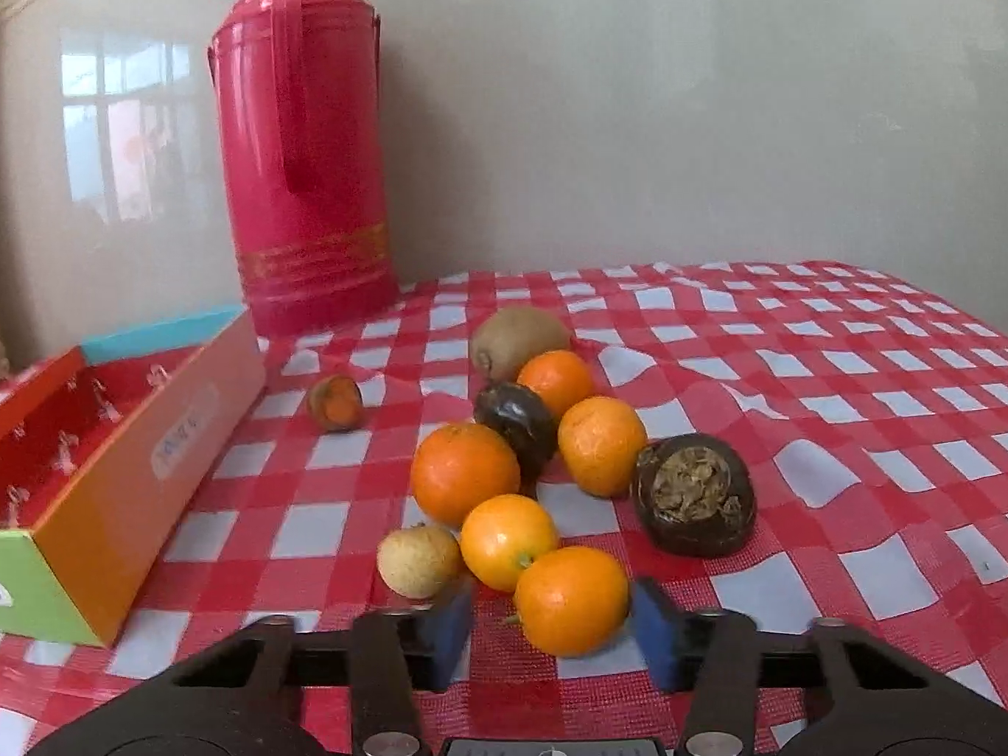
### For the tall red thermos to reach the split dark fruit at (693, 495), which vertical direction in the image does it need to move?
down

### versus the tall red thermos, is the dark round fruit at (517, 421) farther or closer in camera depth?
closer

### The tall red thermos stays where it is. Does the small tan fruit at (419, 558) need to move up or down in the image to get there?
up

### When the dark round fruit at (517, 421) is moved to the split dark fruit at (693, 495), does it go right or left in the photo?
right

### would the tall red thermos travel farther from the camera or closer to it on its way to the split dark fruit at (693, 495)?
closer

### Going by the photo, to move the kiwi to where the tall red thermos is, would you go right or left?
left

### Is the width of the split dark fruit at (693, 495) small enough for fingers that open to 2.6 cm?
Nope

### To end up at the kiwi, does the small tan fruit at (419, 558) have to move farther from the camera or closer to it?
farther

